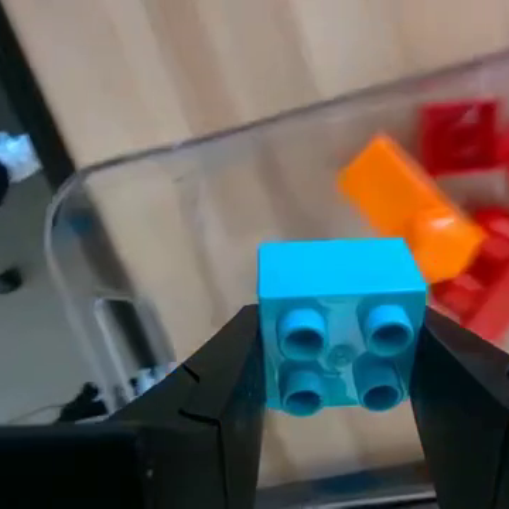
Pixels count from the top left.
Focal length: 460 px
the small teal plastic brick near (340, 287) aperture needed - 3.2 cm
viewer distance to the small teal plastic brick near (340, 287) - 8.9 cm
